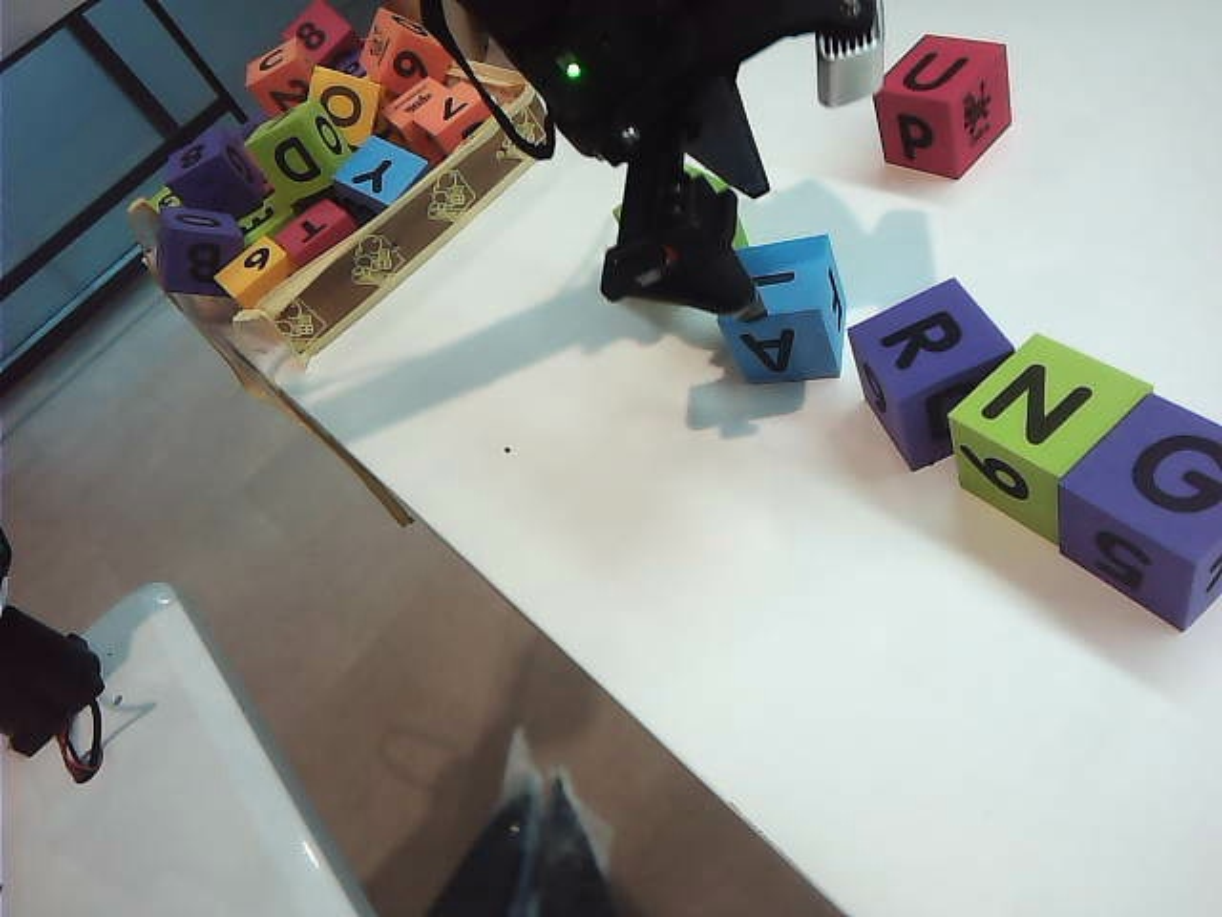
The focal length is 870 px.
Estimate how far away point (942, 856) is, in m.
0.296
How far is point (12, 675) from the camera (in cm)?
46.5
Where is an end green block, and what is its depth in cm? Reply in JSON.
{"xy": [1051, 402], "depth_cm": 32.4}
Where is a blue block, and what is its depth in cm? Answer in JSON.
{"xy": [791, 344], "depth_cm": 41.8}
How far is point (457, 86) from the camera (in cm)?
68.3
